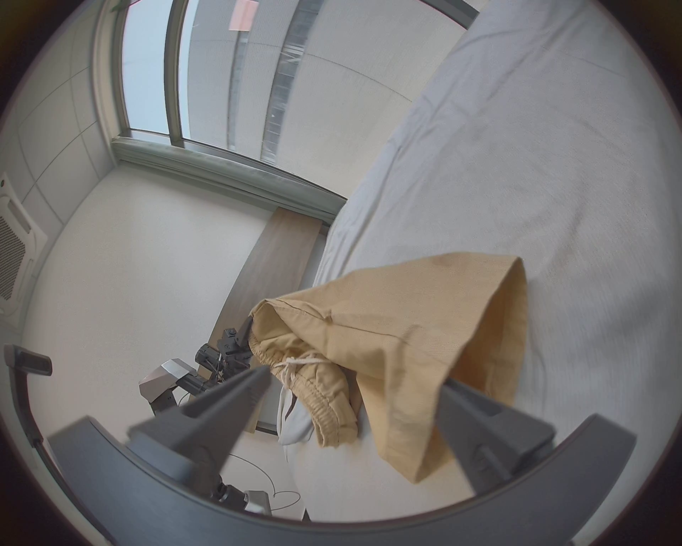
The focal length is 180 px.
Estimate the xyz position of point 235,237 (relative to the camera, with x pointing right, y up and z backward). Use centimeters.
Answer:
(-77.9, 27.0, -124.4)

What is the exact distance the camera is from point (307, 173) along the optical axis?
4.202ft

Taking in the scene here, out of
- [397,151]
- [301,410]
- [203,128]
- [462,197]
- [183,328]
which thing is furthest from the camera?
[203,128]

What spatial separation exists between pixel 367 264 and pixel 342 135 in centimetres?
103.4

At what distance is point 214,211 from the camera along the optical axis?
1.264 m

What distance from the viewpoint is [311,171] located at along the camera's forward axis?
4.141ft

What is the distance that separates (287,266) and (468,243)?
114.2 centimetres

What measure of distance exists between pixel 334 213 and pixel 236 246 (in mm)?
765

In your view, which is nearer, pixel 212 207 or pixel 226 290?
pixel 226 290

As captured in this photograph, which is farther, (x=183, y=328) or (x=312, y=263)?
(x=312, y=263)

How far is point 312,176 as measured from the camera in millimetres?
1294

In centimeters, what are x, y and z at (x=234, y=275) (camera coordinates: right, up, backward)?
(-70.7, -0.8, -113.2)

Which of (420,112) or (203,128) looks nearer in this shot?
(420,112)

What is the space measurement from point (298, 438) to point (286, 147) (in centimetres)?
155.8

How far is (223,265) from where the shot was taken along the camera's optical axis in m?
1.129

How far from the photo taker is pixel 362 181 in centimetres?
99.8

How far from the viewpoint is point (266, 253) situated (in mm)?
1203

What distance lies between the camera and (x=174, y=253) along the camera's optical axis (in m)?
1.023

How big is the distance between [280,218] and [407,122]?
108.5 cm

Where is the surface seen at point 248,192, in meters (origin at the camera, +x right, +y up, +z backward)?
(-0.714, 0.631, -1.269)

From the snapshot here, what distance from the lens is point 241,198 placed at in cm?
135.8

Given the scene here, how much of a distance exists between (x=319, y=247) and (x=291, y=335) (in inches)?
46.32

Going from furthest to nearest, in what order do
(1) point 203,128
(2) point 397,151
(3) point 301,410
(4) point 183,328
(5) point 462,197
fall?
(1) point 203,128
(4) point 183,328
(2) point 397,151
(3) point 301,410
(5) point 462,197
